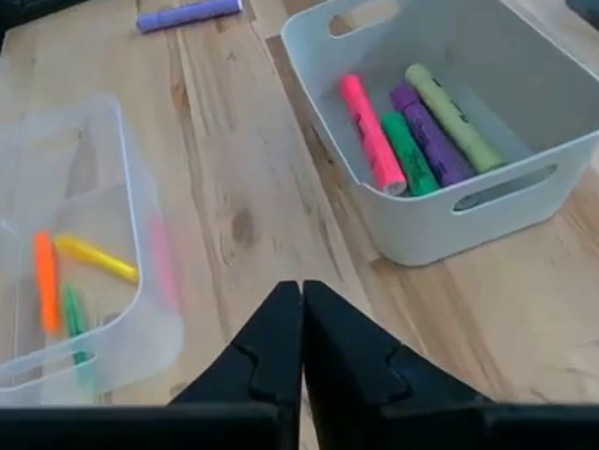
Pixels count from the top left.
Depth reading at the spot at pixel (337, 34) in metres? Number only.

0.462

nearer the camera? the grey bin near (523, 86) or the spot at pixel (12, 57)

grey bin near (523, 86)

The spot at pixel (211, 77) is less than 0.21 m from camera, true? True or false?

false

How far away from the viewer does the spot at pixel (355, 226) sit in metres? Number only.

0.348

Checking: how far is the spot at pixel (547, 327) from my camera right now in metres? Number only.

0.287

camera to the spot at pixel (105, 310) distance pls
Answer in metres. Number only.

0.340

Compute the depth of the spot at pixel (145, 350) in camera coordinates. Answer in metres. Number only.

0.290

How far apart are the spot at pixel (211, 77) and the grey bin near (523, 86) in real space, point to point in metres? Number only.

0.279

